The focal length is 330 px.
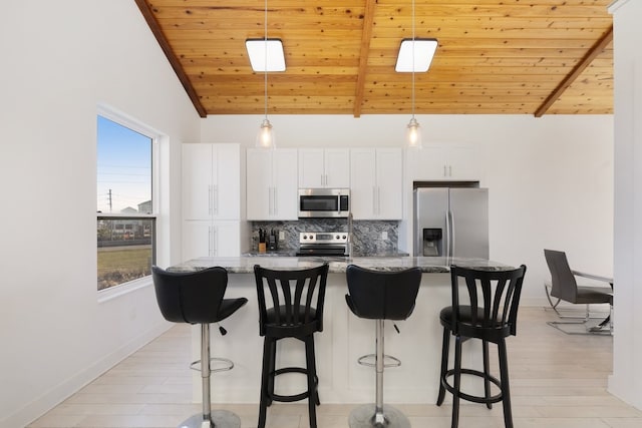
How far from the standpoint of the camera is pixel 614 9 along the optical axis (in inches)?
102

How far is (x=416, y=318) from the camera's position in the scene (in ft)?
8.01

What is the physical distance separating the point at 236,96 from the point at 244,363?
363 cm

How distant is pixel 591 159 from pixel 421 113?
2.65 meters

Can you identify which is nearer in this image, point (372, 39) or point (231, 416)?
point (231, 416)

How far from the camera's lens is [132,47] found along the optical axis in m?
3.36

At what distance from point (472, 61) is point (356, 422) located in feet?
13.6

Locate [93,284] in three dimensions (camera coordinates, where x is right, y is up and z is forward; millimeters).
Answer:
(-1929, -596, 2787)

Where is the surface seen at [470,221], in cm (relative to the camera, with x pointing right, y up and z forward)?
(192, -9, 420)

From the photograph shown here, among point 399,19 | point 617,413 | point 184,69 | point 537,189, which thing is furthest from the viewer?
point 537,189

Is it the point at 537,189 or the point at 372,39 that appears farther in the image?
the point at 537,189

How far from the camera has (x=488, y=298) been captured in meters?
1.94

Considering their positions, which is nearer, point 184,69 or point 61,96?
point 61,96

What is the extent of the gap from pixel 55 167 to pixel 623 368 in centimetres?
450

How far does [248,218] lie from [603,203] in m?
5.27

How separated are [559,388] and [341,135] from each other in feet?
12.6

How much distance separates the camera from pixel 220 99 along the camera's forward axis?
15.5ft

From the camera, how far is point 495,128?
16.4ft

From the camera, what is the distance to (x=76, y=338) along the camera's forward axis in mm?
2580

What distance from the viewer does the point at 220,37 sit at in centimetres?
380

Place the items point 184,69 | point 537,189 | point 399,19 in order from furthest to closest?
point 537,189 > point 184,69 > point 399,19

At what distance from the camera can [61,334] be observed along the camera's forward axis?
7.98ft

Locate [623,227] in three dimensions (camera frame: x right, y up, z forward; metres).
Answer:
(2.31, -0.10, 2.50)
